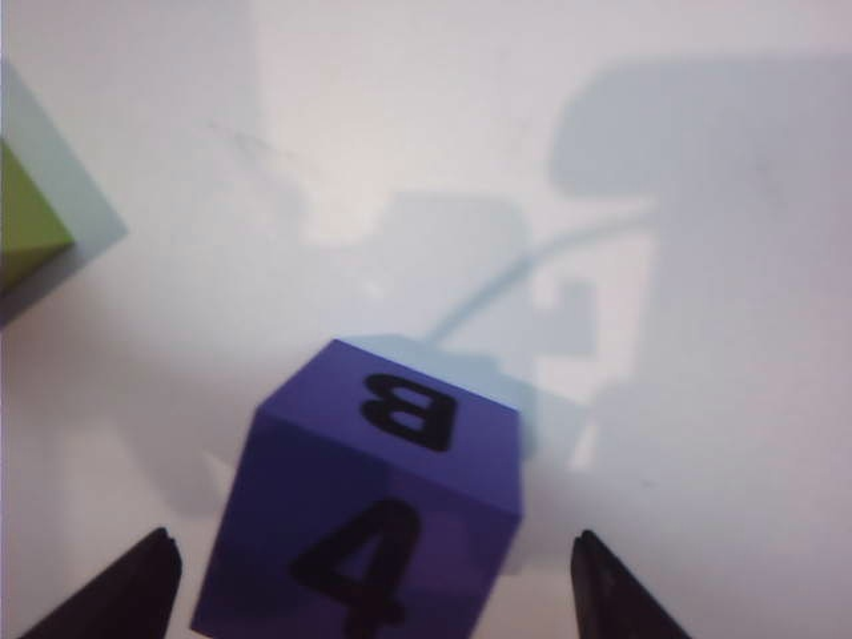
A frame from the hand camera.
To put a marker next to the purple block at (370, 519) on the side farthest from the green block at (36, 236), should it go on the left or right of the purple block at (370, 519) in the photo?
Right.
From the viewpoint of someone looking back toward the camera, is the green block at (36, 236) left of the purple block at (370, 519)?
No.
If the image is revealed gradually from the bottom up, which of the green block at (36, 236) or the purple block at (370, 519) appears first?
The purple block.
